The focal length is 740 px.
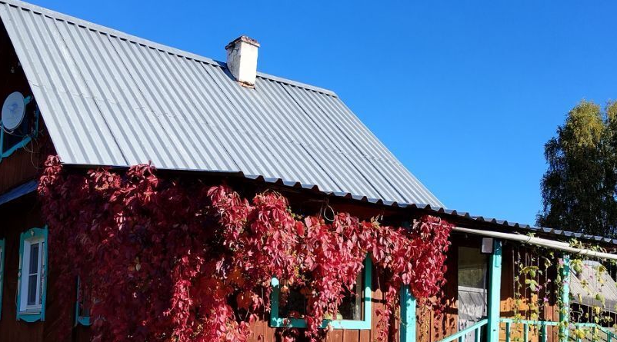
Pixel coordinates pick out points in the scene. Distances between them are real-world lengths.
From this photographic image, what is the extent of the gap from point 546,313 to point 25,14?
9.63 m

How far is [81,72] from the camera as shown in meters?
10.7

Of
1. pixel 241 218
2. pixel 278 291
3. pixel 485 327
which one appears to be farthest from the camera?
pixel 485 327

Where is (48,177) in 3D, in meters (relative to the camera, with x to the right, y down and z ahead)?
(-2.86, 0.07, 7.92)

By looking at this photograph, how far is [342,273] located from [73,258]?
2.81m

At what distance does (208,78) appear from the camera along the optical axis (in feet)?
42.4

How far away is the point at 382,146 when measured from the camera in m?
13.8

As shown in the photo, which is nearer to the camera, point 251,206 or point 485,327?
point 251,206

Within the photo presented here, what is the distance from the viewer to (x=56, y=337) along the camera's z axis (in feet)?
30.5

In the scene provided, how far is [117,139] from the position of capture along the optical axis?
9.08 metres

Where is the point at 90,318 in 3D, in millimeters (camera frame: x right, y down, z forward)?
(-2358, 1600, 7806)

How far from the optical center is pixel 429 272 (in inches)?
333

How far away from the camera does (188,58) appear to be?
43.8 ft

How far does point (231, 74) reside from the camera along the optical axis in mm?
13670

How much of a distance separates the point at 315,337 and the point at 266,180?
3.03 m

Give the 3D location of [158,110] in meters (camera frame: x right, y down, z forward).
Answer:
(-2.19, -0.89, 10.66)

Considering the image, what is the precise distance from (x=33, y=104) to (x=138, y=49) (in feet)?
7.51

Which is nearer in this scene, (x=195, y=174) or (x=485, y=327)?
(x=195, y=174)

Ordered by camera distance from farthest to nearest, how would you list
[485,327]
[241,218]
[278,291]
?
[485,327] > [278,291] > [241,218]

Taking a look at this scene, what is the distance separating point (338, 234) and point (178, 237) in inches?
69.2

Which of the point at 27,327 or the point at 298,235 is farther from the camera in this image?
the point at 27,327

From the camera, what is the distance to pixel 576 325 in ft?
32.9

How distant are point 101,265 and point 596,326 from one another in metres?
6.58
